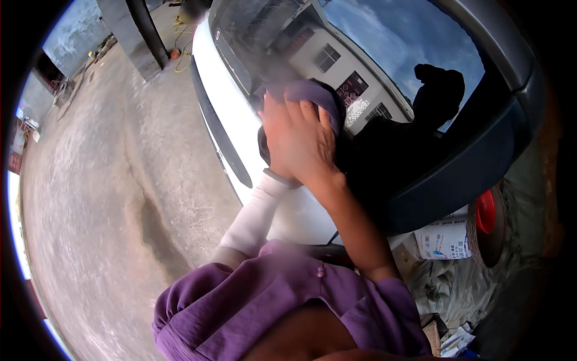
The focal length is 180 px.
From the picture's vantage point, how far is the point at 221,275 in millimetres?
187

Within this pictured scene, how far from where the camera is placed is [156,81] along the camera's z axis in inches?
60.43

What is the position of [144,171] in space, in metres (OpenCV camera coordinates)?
(-1.452, -0.096, 1.419)

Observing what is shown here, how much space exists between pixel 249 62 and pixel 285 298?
796 millimetres

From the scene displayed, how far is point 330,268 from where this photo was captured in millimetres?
283

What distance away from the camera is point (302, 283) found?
0.759 ft

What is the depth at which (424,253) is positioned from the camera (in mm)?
1304

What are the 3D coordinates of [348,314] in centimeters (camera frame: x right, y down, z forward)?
(7.0, 15.8, 16.9)

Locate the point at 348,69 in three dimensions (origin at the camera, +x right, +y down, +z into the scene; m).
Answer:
(0.274, -0.515, 0.703)

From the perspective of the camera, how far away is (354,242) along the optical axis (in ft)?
0.960

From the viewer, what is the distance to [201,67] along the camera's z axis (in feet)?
1.618

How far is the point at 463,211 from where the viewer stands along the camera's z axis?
1.101 metres

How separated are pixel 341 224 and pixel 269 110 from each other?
234 mm

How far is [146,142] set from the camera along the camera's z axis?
1425mm

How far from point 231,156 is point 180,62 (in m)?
2.100
